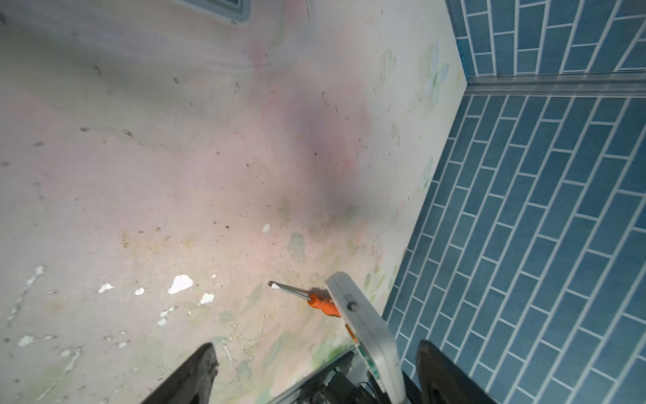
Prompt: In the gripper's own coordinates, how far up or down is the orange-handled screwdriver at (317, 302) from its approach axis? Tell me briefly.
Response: You'd move 191 millimeters down.

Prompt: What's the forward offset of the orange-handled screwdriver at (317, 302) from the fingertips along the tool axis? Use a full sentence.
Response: The forward distance from the fingertips along the approach axis to the orange-handled screwdriver at (317, 302) is 216 millimeters.

